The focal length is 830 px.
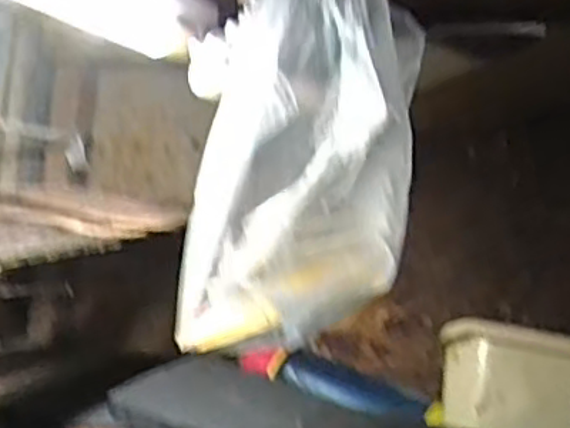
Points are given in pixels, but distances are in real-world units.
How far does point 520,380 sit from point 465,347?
5.5 centimetres

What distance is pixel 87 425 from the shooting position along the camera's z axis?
0.660m

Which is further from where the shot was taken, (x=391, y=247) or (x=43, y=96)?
(x=43, y=96)

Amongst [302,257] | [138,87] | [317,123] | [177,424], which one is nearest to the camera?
[302,257]

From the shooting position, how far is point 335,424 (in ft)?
1.915

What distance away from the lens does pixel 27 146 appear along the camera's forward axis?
916mm

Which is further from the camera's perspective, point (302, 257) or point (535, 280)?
point (535, 280)

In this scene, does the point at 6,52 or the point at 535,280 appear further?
the point at 6,52

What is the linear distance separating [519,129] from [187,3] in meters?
0.295

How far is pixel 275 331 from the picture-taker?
42.1 centimetres

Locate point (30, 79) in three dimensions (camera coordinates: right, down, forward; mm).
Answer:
(-288, -153, 925)

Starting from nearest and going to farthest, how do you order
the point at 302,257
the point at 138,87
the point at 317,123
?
the point at 302,257
the point at 317,123
the point at 138,87

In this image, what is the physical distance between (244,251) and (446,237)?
0.378 meters

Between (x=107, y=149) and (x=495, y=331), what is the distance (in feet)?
1.625

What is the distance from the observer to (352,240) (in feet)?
1.334

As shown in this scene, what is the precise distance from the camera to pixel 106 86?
908 millimetres

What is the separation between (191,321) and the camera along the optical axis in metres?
0.439

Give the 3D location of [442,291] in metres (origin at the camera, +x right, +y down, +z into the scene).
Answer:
(0.144, 0.071, 0.771)

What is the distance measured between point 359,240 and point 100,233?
0.305 m

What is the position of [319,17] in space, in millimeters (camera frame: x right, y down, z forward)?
(20, -111, 476)

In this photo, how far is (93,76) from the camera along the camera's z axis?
911 millimetres

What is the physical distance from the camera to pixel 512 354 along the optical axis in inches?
23.33

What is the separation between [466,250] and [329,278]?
379 mm
